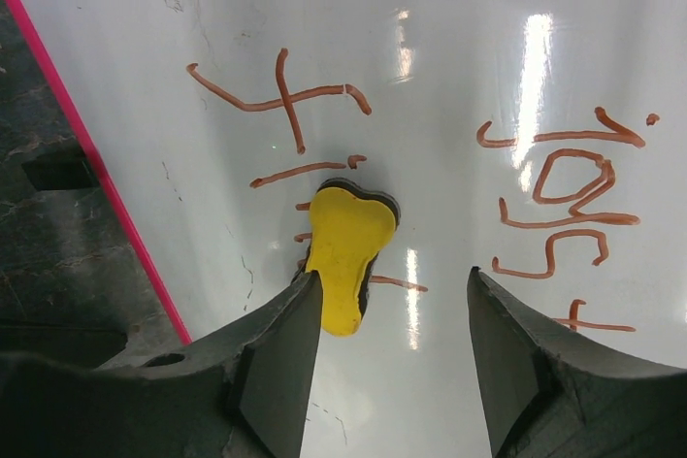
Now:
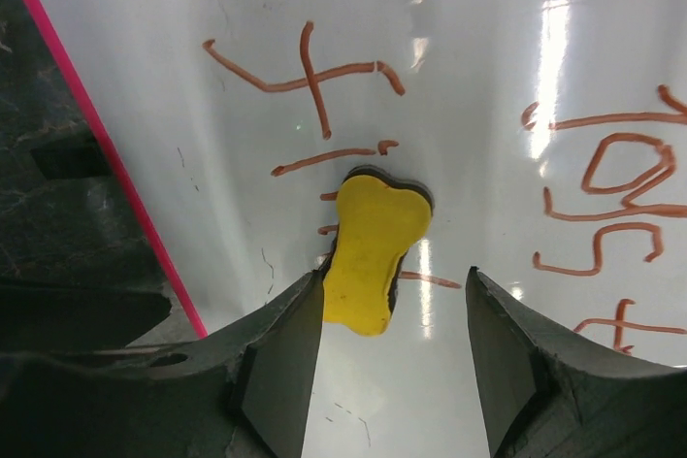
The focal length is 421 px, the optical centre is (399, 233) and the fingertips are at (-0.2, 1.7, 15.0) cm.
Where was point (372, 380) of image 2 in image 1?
[348, 380]
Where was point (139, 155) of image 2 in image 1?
[125, 168]
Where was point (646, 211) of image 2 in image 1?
[591, 218]
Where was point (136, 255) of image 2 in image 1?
[121, 263]
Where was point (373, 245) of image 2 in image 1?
[343, 251]
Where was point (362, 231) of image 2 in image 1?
[333, 238]
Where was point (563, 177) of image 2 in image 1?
[516, 188]
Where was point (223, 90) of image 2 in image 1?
[205, 109]
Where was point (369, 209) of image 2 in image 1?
[339, 217]
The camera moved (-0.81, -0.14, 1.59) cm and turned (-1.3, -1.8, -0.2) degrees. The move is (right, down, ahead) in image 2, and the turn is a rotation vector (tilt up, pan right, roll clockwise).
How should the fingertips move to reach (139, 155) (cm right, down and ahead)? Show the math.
Match in image 1: (125, 168)
Lens distortion: small
With the camera's turn undone = (125, 168) rotated by (1.3, 1.8, 0.2) degrees = (143, 159)
Parallax in x = 143 - 139 = 4 px, too small to triangulate
Depth by eye ≈ 18.2 cm
Right of the camera ≈ -11.4 cm
Down from the camera ≈ -3.4 cm
From the fingertips = (right, down, depth) - fingertips = (-11.4, -3.4, 18.2) - (-0.2, 1.7, 15.0) = (-11.2, -5.1, 3.2) cm
Is that point where the fingertips would close? no
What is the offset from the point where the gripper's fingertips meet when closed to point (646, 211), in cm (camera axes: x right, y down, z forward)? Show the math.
Match in image 1: (591, 218)
Lens distortion: small
With the camera's turn undone = (591, 218) rotated by (1.3, 1.8, 0.2) degrees = (607, 209)
Parallax in x = 607 - 646 = -39 px
Pixels from centre = 607 - 399 = 208 px
Depth = (focal length · move right - pixels from centre · move ahead) / parallax = (421 · (-0.81) - 208 · 1.59) / (-39) = (-341.01 - 330.72) / (-39) = -671.73 / (-39) = 17.2 cm
Right of the camera = (x - centre x) · depth / focal length = (646 - 399) · 17.2 / 421 = 10.1 cm
Down from the camera = (y - centre y) · depth / focal length = (211 - 233) · 17.2 / 421 = -0.9 cm
From the fingertips = (right, down, depth) - fingertips = (10.1, -0.9, 17.2) - (-0.2, 1.7, 15.0) = (10.3, -2.6, 2.2) cm
Is that point where the fingertips would close? no
